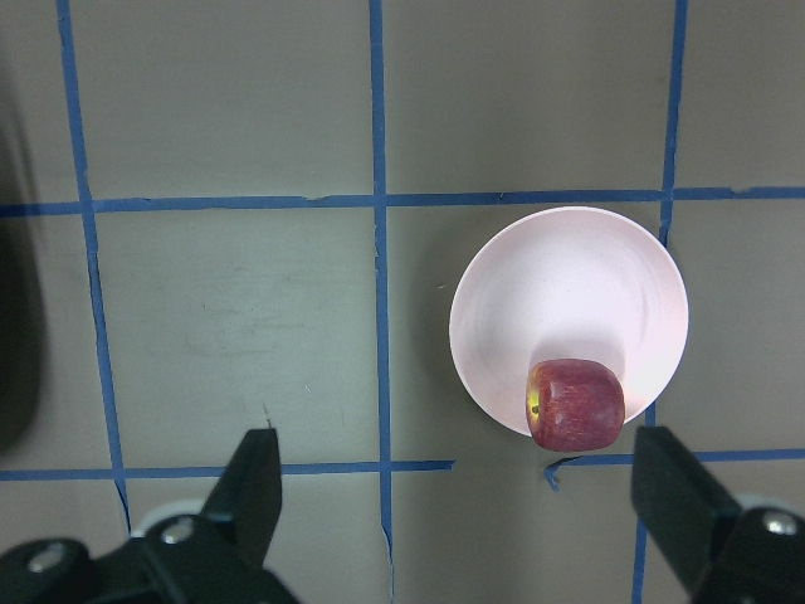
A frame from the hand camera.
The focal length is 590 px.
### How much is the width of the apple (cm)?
7.4 centimeters

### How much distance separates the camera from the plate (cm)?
49.0 centimeters

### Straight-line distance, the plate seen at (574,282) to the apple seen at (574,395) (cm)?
10.1 centimeters

